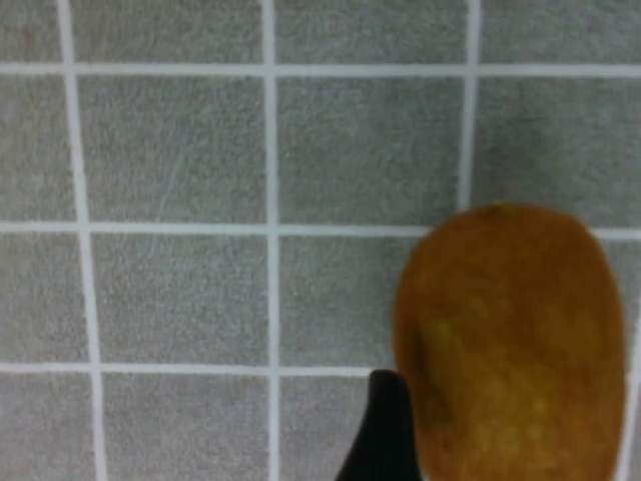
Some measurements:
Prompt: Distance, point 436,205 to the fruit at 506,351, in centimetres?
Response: 6

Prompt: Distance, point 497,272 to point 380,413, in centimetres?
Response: 5

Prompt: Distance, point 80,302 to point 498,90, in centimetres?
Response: 13

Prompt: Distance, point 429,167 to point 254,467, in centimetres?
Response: 11

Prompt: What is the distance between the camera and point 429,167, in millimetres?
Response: 173

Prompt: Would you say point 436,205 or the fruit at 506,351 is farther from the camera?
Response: point 436,205

